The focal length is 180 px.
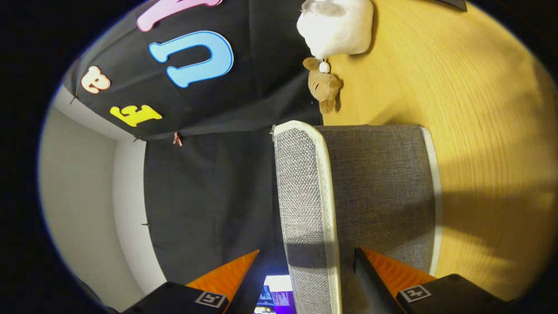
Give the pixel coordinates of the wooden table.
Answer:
(487, 135)

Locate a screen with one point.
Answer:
[277, 304]

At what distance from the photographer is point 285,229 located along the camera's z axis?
155mm

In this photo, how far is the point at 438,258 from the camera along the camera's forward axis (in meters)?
0.130

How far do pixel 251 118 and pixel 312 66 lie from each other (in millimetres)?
637

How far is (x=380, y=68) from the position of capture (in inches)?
9.97

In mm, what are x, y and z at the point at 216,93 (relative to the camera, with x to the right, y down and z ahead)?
(-329, -372, 857)

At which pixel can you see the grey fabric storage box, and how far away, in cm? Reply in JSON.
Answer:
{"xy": [382, 191], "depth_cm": 15.4}

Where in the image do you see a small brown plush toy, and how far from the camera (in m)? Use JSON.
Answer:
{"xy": [323, 86], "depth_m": 0.469}

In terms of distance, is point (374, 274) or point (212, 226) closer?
point (374, 274)

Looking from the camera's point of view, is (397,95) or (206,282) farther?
(397,95)

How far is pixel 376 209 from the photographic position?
0.149 metres

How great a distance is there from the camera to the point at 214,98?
906 millimetres

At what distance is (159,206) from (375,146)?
58.30 inches

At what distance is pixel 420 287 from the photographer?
0.046 meters

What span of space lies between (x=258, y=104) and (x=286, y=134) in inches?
36.86

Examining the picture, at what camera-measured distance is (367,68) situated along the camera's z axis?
0.979 ft

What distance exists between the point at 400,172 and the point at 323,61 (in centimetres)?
54.8

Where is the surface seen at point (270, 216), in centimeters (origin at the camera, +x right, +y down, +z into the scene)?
(-5.8, 38.4, 100.4)

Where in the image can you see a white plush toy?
[337,22]

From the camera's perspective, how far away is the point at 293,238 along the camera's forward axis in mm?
147

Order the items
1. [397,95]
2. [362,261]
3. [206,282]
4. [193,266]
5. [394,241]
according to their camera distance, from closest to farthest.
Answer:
[206,282] < [362,261] < [394,241] < [397,95] < [193,266]
